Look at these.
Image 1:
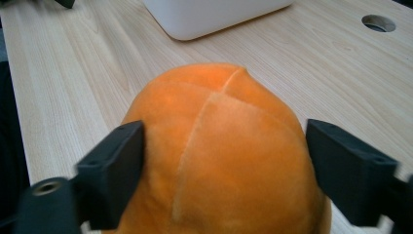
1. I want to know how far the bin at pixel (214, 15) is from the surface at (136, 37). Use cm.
roughly 12.4 cm
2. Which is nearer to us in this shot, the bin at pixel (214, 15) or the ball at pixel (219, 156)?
the ball
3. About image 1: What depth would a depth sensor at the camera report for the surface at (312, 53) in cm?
roughly 30.0 cm
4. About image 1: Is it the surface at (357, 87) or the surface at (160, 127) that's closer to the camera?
the surface at (160, 127)
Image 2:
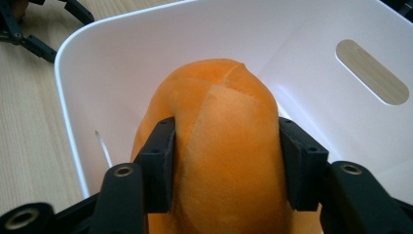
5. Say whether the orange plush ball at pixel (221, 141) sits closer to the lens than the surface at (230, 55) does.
yes
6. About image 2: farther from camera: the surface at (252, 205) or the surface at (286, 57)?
the surface at (286, 57)
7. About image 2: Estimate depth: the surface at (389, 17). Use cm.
roughly 18.7 cm
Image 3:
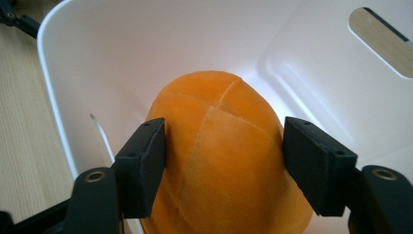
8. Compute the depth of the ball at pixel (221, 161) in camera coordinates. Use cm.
roughly 8.1 cm
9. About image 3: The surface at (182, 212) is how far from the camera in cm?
roughly 8.1 cm
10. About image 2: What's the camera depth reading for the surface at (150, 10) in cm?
roughly 15.4 cm
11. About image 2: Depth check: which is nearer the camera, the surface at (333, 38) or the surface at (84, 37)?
the surface at (84, 37)
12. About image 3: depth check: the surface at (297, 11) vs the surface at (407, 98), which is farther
the surface at (297, 11)
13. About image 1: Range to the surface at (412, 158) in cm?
roughly 20.8 cm
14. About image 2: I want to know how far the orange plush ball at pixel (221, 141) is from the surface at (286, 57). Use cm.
roughly 22.5 cm
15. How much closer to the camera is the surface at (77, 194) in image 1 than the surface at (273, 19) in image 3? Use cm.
17.0 cm
